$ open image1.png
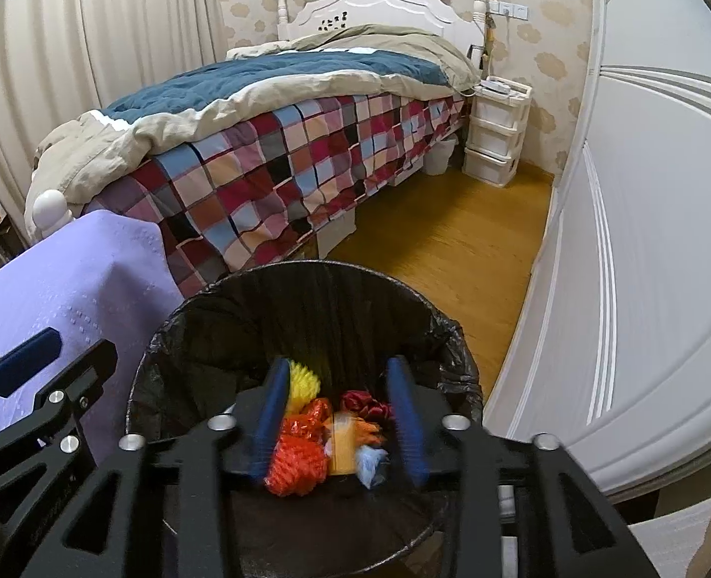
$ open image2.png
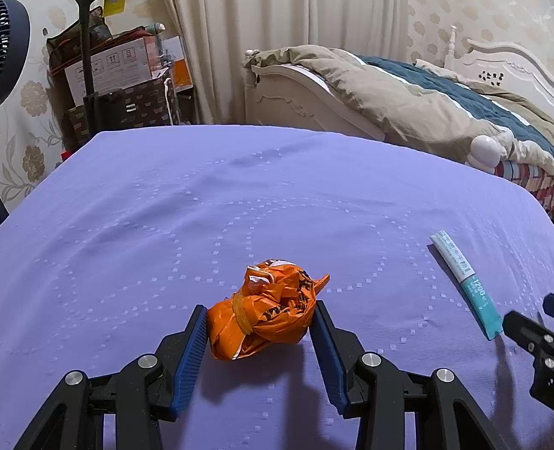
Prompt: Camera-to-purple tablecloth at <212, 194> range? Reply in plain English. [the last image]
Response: It's about 0.223 meters away.

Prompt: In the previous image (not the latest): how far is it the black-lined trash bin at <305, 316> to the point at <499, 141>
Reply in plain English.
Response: Approximately 1.513 meters.

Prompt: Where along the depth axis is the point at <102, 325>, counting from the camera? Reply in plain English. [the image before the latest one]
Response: 0.185 meters or so.

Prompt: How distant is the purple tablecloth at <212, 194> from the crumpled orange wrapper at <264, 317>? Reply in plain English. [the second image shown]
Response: Roughly 0.149 meters in a straight line.

